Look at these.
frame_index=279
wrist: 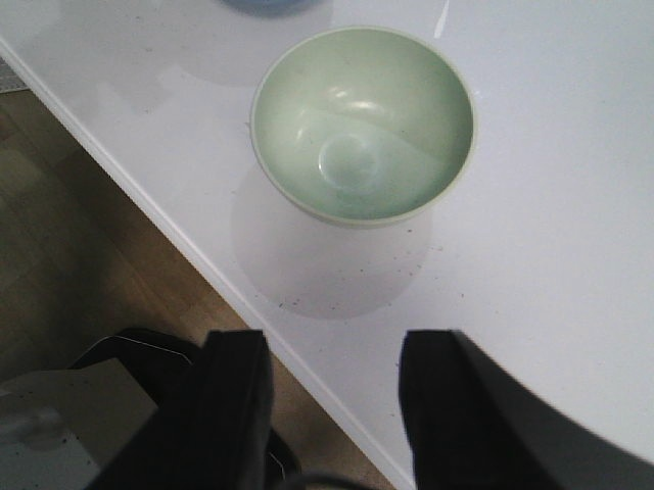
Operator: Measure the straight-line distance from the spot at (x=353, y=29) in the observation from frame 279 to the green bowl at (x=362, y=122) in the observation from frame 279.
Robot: 6.0 cm.
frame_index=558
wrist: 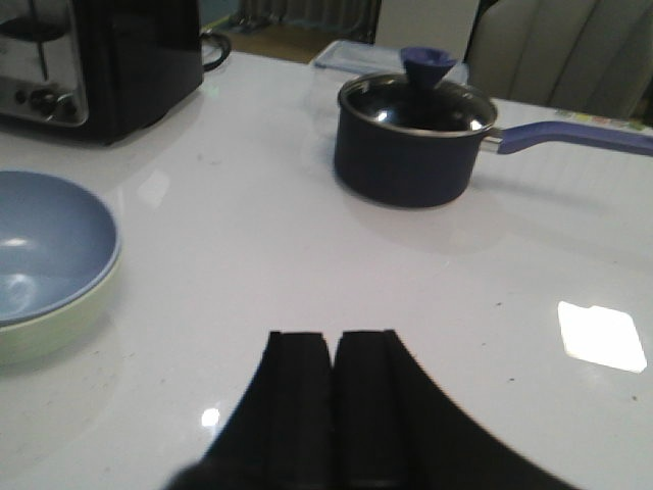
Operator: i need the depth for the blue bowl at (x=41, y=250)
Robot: 37.9 cm.
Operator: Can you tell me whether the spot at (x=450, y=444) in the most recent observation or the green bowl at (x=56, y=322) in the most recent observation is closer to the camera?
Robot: The spot at (x=450, y=444) in the most recent observation.
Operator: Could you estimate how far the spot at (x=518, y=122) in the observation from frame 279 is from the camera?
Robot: 36.8 cm.
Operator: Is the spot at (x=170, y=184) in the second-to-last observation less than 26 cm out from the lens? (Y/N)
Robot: N.
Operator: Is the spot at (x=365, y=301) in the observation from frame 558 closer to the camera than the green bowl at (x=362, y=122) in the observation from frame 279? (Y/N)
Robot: N.
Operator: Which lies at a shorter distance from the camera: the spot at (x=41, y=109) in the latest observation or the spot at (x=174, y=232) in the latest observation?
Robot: The spot at (x=174, y=232) in the latest observation.
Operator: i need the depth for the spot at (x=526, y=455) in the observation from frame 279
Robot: 6.9 cm.
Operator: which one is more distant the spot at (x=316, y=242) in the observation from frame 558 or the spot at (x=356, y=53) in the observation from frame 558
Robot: The spot at (x=356, y=53) in the observation from frame 558.
